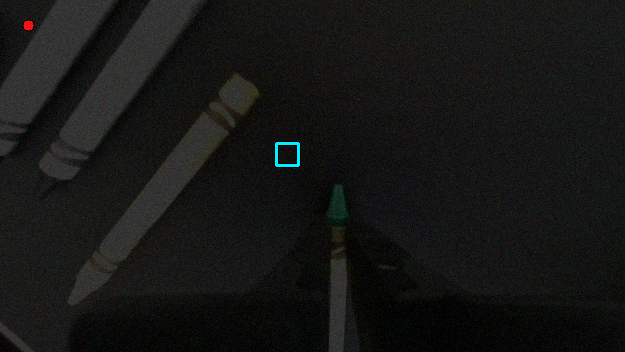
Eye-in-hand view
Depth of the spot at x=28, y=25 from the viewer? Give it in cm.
The camera is 8.6cm from the spot at x=28, y=25.
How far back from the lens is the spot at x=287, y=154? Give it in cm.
The camera is 10.4cm from the spot at x=287, y=154.
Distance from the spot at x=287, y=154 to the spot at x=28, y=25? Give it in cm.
7.9cm or so.
